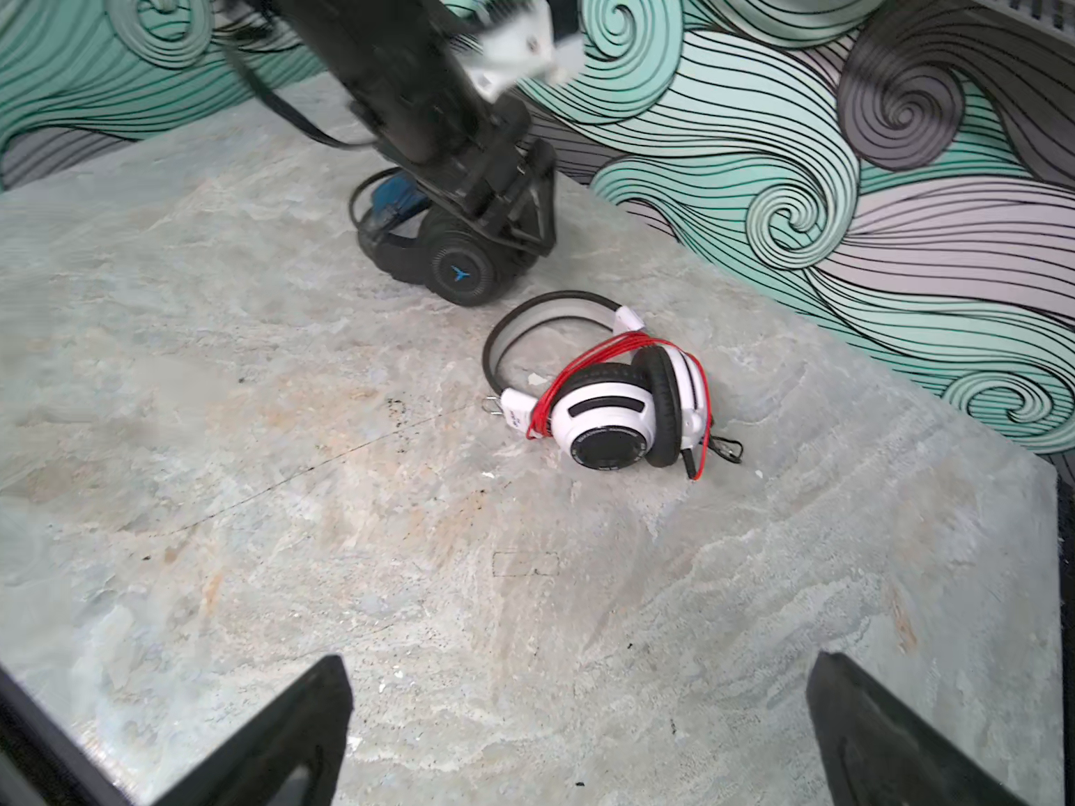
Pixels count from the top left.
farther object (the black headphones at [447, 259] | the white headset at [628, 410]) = the black headphones
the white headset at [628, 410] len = 29.4 cm
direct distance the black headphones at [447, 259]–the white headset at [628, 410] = 23.4 cm
